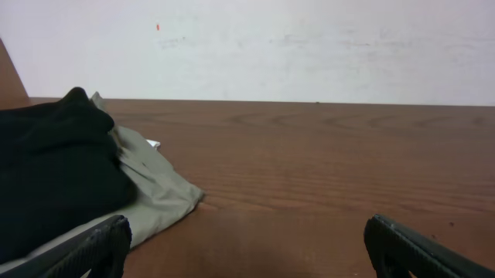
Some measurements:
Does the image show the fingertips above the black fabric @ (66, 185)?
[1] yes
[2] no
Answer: 2
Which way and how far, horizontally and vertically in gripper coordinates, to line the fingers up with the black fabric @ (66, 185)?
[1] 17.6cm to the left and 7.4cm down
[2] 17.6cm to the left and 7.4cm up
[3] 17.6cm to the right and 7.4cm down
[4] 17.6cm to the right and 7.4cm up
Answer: 1
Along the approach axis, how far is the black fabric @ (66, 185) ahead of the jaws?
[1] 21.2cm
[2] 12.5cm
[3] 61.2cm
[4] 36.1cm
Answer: 2
